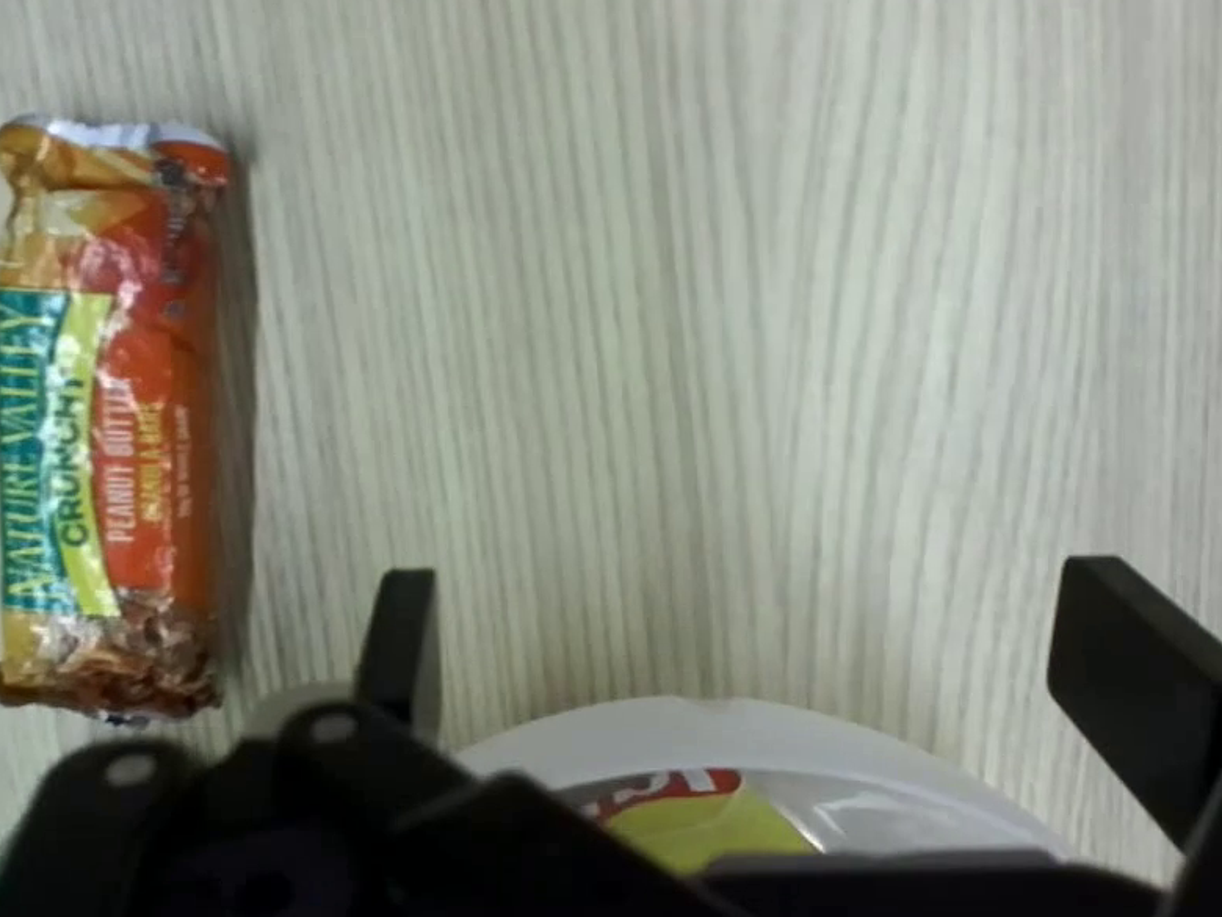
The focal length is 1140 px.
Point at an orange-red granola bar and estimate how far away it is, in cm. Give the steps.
Position in the image: (107, 414)
Edge pixels: (102, 716), (114, 124)
Span in pixels = sqrt((114 - 102)^2 + (716 - 124)^2) = 592 px
True span: about 12.1 cm
Depth = focal length * true span / span in pixels = 1140 * 12.1 / 592 = 23.3 cm
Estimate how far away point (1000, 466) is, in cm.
25.5
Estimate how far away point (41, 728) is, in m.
0.269
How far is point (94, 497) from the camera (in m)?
0.230
